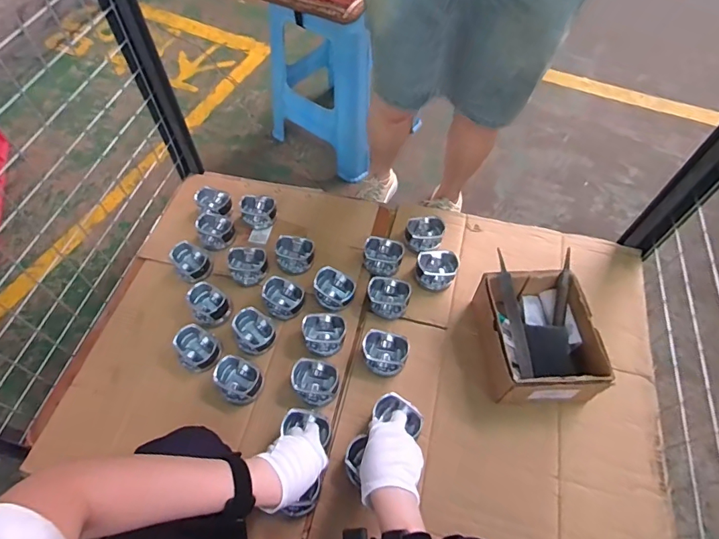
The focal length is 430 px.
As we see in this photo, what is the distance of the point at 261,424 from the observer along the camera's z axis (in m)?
0.689

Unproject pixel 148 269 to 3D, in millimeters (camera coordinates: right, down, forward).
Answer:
(-433, 1, 846)

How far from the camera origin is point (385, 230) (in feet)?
3.042

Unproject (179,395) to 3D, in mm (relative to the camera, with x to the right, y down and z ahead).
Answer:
(-305, 213, 702)

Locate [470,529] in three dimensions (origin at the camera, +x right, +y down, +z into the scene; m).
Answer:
(0.153, 0.368, 0.630)

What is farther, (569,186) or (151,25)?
(151,25)

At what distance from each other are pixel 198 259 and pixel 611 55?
1.591 m

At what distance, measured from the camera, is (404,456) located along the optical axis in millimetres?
562

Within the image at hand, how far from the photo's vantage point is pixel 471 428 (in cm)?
70.5

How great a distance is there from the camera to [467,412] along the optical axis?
2.355 ft

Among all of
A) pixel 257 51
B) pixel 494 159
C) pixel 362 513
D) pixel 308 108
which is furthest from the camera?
pixel 257 51

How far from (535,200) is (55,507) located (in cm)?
122.7

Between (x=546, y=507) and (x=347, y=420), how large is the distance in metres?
0.303

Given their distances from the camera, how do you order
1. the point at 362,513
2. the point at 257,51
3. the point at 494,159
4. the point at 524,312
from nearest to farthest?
1. the point at 362,513
2. the point at 524,312
3. the point at 494,159
4. the point at 257,51

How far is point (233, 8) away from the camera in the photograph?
1.769 m

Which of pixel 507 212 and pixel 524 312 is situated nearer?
pixel 524 312

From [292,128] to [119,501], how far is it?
3.971ft

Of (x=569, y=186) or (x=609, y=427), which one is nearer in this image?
(x=609, y=427)

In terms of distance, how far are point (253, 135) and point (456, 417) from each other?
3.516 ft

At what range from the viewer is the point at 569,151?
4.451 feet

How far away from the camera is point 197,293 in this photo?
2.580 feet

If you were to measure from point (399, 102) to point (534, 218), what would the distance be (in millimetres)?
593

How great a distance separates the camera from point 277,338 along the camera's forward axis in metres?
0.775
